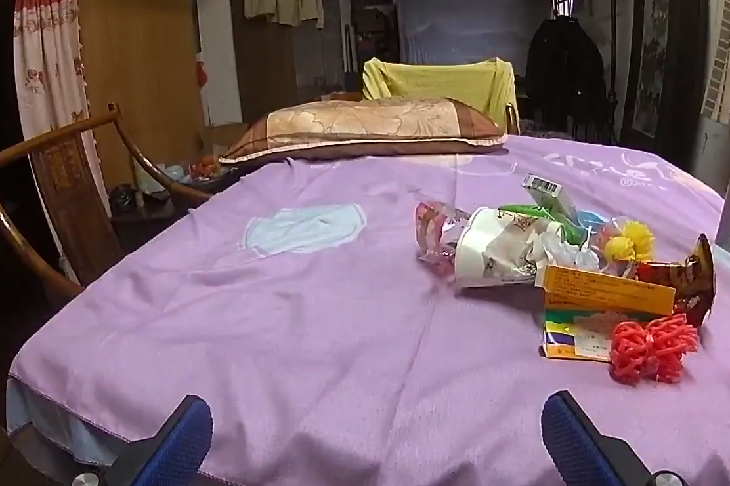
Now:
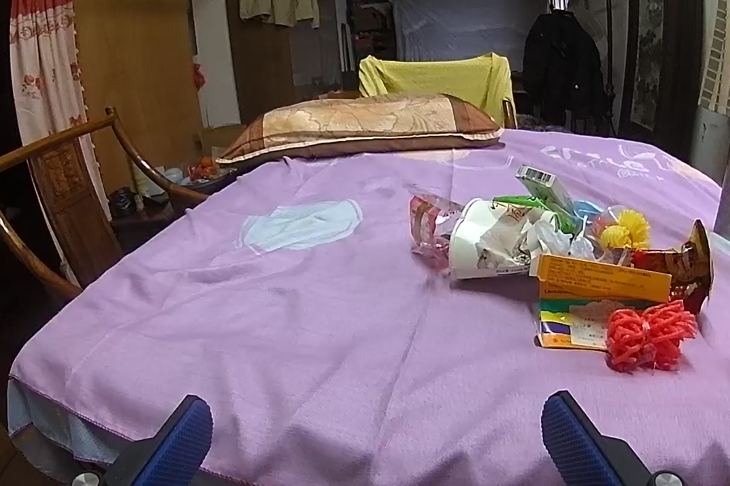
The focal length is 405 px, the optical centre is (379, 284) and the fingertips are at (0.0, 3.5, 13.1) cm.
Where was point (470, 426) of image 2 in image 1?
[476, 436]
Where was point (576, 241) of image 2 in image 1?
[581, 252]
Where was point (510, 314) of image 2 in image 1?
[515, 323]
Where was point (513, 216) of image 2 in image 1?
[519, 225]
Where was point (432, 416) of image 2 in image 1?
[439, 426]
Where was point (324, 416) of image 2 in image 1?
[331, 424]
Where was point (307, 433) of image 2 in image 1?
[313, 441]
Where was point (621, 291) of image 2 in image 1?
[625, 303]
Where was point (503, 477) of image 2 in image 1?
out of view
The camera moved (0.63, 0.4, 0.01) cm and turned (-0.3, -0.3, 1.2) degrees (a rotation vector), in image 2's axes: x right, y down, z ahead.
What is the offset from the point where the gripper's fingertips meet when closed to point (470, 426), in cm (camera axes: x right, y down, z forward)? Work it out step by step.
Match in image 1: (476, 436)
Lens distortion: too large to triangulate
Estimated depth ≈ 19.9 cm
Right of the camera ≈ 4.7 cm
Down from the camera ≈ 7.4 cm
From the fingertips = (right, down, depth) - fingertips = (4.7, 7.4, 19.9) - (0.0, 3.5, 13.1) = (4.7, 3.9, 6.8) cm
Between the fingers? no
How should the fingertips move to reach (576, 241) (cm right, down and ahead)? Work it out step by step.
Match in image 1: (581, 252)
Lens distortion: too large to triangulate
Estimated depth ≈ 30.7 cm
Right of the camera ≈ 16.3 cm
Down from the camera ≈ -3.6 cm
From the fingertips = (right, down, depth) - fingertips = (16.3, -3.6, 30.7) - (0.0, 3.5, 13.1) = (16.3, -7.1, 17.6) cm
Between the fingers? no
